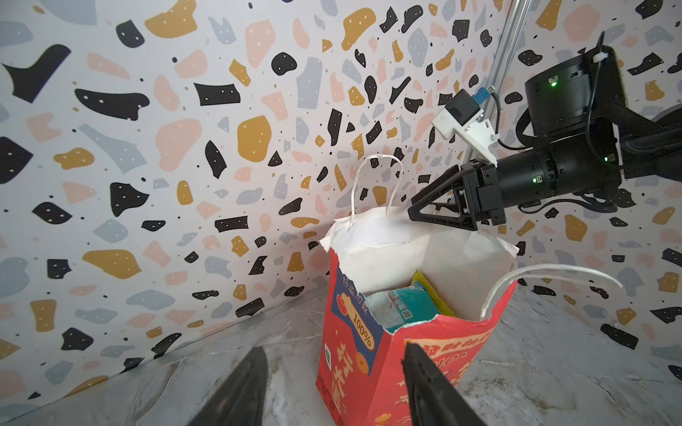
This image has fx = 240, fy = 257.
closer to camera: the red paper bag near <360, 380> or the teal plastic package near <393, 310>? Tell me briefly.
The red paper bag is in front.

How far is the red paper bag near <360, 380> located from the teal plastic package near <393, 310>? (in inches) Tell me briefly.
~4.2in

